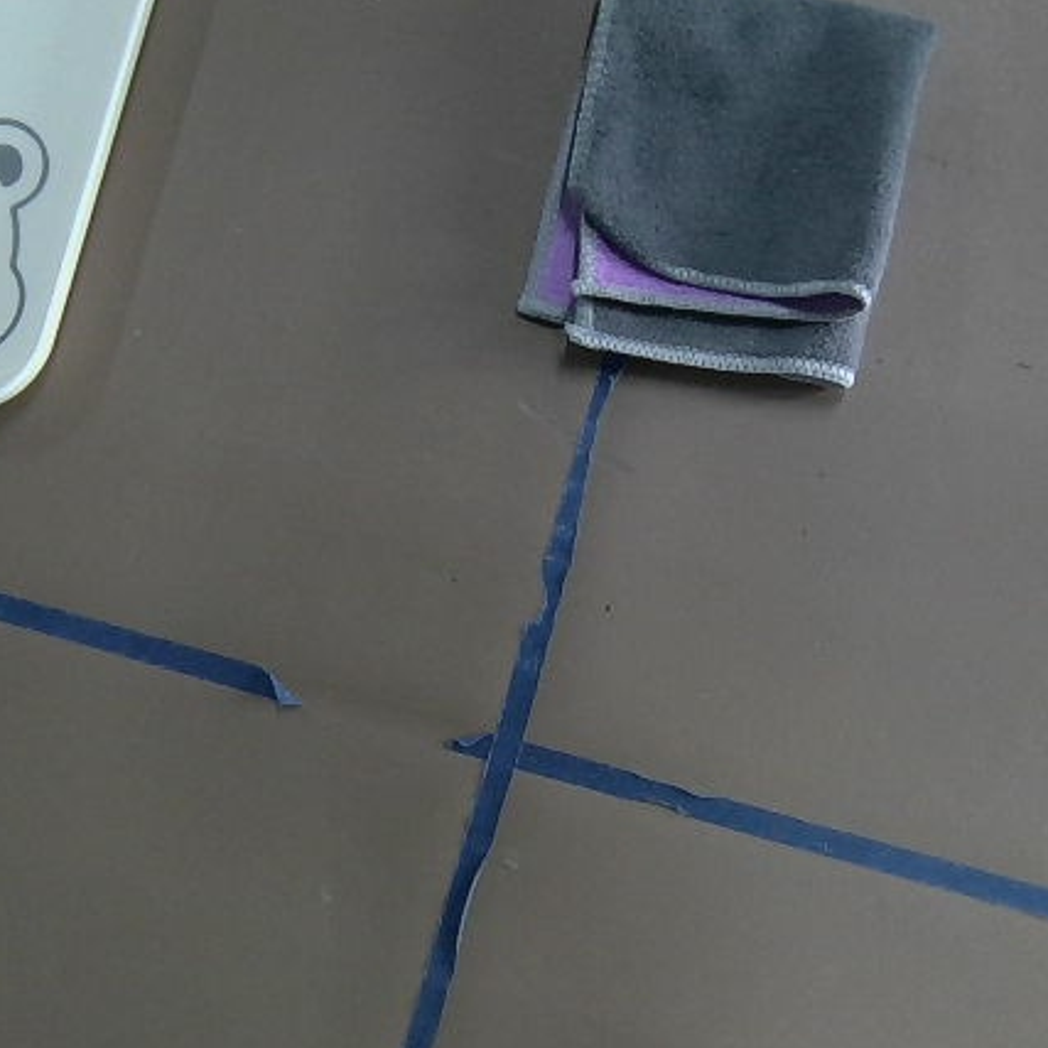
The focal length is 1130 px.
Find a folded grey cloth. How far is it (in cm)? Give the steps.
Pixel: (735, 182)
Edges: (563, 138), (894, 220)
Apparent size = sqrt((894 - 563)^2 + (220 - 138)^2) = 341 px
Actual size ≈ 11.8 cm
Distance = focal length * actual size / apparent size = 1130 * 11.8 / 341 = 39.1 cm
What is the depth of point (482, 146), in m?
0.411
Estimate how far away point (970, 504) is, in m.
0.397
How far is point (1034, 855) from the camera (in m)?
0.387
